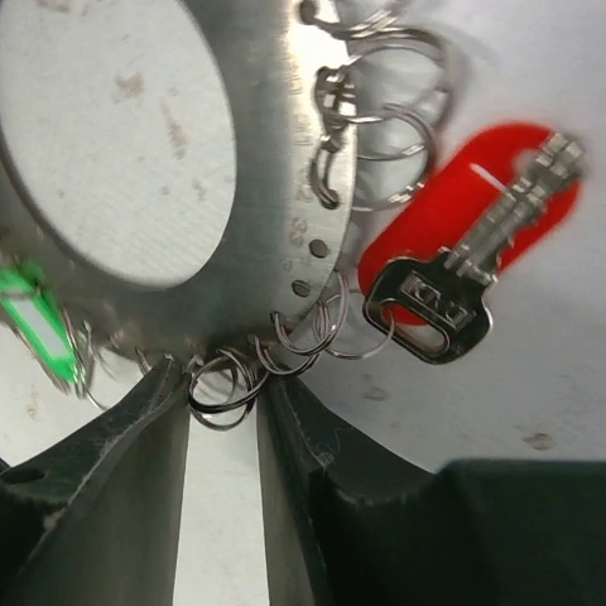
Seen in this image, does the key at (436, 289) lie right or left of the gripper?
Right
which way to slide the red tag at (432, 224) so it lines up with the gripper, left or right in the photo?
Left
